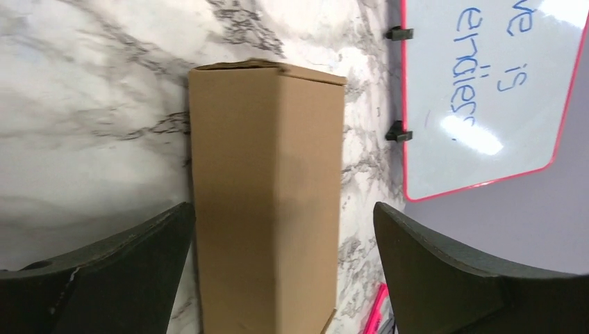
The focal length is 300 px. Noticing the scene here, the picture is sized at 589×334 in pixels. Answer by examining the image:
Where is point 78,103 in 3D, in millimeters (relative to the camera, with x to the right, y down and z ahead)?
(-85, -26, 115)

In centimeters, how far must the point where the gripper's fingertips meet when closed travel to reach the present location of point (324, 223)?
5.4

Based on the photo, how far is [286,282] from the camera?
0.155 m

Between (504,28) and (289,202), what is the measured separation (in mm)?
477

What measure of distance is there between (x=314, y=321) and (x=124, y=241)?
0.148m

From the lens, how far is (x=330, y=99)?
0.598ft

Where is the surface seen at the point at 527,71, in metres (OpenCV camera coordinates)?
(0.364, -0.157, 0.471)

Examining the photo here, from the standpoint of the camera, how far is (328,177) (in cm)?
19.3

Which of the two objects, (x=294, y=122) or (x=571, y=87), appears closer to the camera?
(x=294, y=122)

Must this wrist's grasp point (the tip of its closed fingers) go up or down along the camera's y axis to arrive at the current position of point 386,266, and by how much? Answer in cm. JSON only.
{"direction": "down", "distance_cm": 2.2}

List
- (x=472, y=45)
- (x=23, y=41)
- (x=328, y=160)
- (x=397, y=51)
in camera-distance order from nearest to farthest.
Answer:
(x=23, y=41) → (x=328, y=160) → (x=472, y=45) → (x=397, y=51)

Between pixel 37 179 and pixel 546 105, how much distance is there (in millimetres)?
658

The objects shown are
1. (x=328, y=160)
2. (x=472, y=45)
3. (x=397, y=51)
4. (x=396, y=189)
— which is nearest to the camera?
(x=328, y=160)

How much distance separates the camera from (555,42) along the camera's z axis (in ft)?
1.500

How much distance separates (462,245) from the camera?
3.60 inches

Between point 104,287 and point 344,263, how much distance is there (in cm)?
35.0

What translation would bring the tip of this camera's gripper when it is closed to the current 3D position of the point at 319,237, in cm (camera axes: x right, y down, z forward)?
(2.1, 2.4, 4.2)

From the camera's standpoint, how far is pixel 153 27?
0.136 metres

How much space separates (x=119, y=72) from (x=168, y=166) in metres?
0.048

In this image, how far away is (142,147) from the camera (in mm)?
139

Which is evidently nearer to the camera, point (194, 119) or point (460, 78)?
point (194, 119)

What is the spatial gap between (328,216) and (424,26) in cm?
35.0

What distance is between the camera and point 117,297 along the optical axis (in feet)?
0.276

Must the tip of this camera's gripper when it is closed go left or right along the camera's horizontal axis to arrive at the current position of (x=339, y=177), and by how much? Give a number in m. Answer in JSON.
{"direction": "right", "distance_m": 0.037}

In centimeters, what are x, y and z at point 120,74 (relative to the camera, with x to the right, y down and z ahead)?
(-7.5, -4.1, 12.7)

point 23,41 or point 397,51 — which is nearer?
point 23,41

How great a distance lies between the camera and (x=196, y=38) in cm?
15.7
